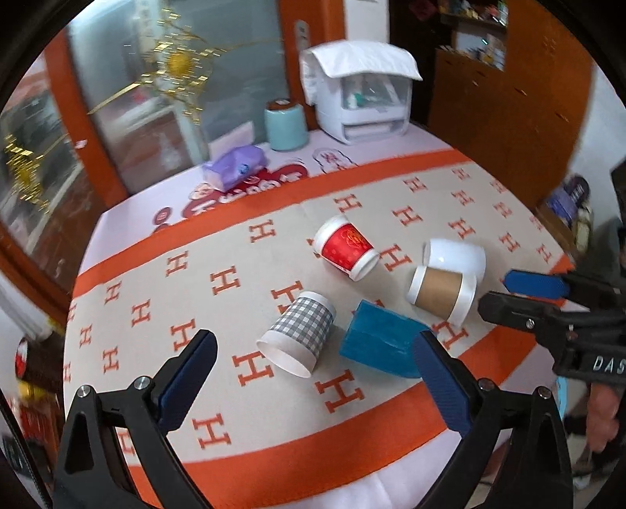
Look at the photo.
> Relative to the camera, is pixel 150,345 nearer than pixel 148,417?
No
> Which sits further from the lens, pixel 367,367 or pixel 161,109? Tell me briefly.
Checking pixel 161,109 against pixel 367,367, the farther from the camera turns out to be pixel 161,109.
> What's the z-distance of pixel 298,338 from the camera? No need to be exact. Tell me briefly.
From the viewpoint of this photo, pixel 298,338 is 239 millimetres away.
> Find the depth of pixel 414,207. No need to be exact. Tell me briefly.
Seen from the camera, pixel 414,207 lies at a depth of 435 millimetres.
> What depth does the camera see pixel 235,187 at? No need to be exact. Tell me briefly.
Relative to the camera, pixel 235,187 sits at a depth of 522 millimetres.
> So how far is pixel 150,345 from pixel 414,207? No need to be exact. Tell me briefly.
The distance from pixel 150,345 to pixel 414,207 is 532 millimetres.
